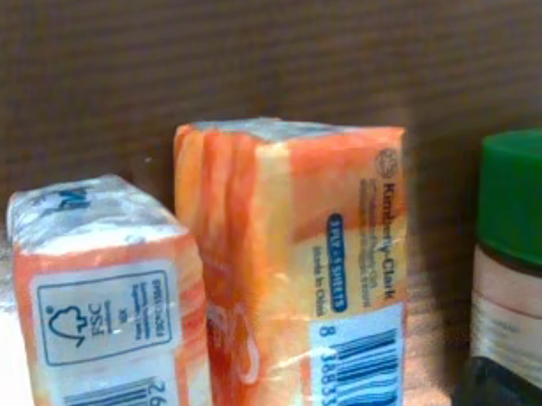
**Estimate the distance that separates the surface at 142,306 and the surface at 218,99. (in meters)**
Approximately 0.063 m.

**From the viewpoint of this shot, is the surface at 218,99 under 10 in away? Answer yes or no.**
yes

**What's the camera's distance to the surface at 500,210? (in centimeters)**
Roughly 12.9 cm.

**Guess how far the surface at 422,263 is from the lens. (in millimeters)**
It's about 157 mm away.

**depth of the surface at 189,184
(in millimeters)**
110 mm.

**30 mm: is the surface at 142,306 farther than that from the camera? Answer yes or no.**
yes

